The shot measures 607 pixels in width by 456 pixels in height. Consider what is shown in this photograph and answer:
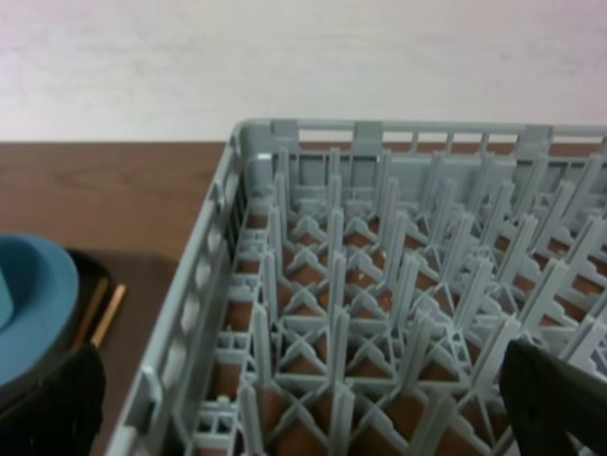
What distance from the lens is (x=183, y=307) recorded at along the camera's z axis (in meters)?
0.264

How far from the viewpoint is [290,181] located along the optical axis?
494mm

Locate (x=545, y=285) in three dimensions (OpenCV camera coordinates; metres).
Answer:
(0.181, 0.043, 0.309)

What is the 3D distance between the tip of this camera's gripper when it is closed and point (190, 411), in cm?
20.8

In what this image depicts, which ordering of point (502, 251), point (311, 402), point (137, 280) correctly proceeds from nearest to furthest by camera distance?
point (311, 402) → point (137, 280) → point (502, 251)

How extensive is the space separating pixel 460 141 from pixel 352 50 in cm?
18.5

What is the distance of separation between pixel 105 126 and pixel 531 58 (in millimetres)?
604

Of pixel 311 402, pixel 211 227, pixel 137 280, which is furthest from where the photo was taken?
pixel 137 280

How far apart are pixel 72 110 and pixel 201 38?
0.746 ft

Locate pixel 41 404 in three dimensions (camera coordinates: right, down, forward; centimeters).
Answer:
(-4.7, 3.2, 7.2)

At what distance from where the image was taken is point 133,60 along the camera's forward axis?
544 mm

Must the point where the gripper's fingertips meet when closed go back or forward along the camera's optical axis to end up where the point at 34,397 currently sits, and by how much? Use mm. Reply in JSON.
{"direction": "back", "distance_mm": 25}

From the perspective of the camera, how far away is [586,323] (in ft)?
0.862

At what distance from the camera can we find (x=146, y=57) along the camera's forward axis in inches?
21.32

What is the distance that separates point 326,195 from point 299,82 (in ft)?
0.574

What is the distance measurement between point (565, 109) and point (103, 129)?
675 millimetres

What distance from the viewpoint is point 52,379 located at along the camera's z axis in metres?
0.075

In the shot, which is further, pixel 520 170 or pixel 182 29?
pixel 182 29

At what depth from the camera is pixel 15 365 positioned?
1.051 feet

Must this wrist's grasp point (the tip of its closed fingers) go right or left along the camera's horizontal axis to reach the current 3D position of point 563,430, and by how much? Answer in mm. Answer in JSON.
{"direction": "right", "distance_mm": 52}

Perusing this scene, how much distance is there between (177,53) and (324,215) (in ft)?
0.980

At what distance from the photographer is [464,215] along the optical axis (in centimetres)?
33.7

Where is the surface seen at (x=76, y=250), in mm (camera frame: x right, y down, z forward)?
(-240, 23, 426)

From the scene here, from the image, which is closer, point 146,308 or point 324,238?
point 146,308

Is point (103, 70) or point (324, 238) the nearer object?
point (324, 238)

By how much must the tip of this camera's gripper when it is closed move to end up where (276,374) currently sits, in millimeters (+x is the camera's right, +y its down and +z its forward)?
(-18, 76, 217)

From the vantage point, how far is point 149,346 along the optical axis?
230 mm
